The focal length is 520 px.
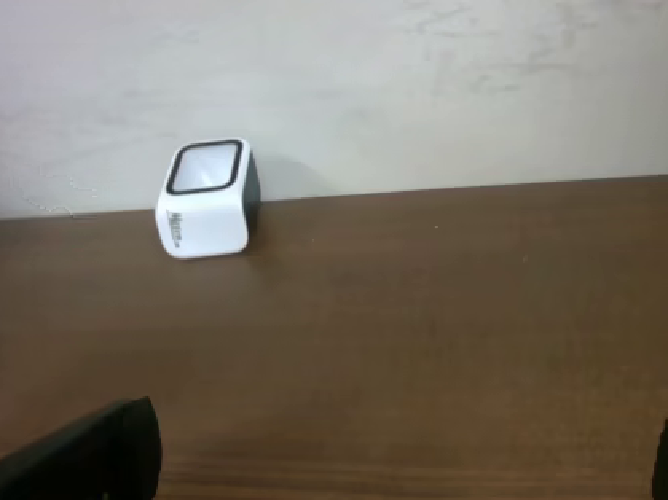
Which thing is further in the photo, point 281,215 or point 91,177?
point 91,177

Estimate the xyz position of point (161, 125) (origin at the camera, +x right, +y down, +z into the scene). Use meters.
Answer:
(-0.203, -0.150, 0.646)

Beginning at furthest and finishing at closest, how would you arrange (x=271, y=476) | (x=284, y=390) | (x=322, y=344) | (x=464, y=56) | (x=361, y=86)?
(x=361, y=86) → (x=464, y=56) → (x=322, y=344) → (x=284, y=390) → (x=271, y=476)

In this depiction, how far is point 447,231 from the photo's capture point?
52.4 cm

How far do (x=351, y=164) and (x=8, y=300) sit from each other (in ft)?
1.247

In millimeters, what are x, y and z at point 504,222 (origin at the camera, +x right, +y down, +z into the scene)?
(178, -29, 521)

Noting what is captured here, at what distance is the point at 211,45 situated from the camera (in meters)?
0.588

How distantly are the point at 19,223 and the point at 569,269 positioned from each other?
0.686m

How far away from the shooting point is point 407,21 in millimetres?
536

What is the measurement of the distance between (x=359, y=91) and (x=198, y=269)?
261mm

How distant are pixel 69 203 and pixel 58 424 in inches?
16.75

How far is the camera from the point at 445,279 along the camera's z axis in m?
0.448

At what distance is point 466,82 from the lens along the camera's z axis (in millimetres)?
554

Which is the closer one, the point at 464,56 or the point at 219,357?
the point at 219,357

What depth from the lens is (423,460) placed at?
0.292 metres

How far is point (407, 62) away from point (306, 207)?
0.671 feet

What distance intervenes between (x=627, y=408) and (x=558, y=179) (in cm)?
35.8

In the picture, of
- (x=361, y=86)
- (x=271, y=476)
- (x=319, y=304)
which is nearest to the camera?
(x=271, y=476)

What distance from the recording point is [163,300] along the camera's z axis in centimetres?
49.9

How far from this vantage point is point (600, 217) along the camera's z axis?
1.636 feet

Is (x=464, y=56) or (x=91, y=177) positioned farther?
(x=91, y=177)

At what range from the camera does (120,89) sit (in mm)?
634

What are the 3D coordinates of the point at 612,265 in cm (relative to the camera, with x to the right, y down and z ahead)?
(24.3, 1.3, 42.3)
